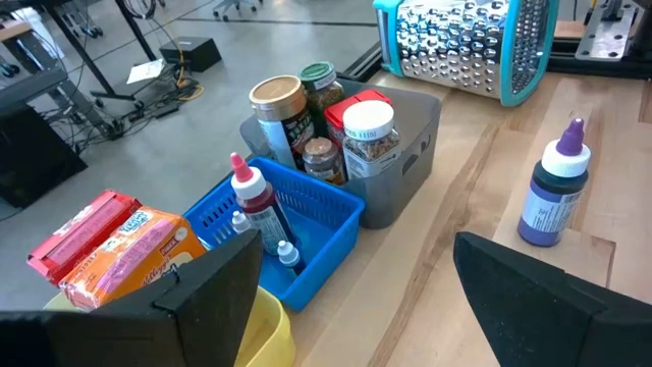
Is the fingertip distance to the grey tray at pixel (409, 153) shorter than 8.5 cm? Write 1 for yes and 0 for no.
0
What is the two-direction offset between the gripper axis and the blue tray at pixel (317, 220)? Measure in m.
left 0.023 m and down 0.100 m
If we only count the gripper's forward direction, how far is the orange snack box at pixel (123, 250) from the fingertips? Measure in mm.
84 mm
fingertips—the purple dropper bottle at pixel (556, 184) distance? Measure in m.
0.202 m
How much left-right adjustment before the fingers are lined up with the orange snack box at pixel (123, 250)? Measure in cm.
left 14.1 cm
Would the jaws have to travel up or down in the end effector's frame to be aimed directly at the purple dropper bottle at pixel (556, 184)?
down
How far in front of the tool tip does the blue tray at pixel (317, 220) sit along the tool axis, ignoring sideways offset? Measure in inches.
8.8 in
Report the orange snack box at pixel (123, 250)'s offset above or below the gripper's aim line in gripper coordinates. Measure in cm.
down 5.4 cm
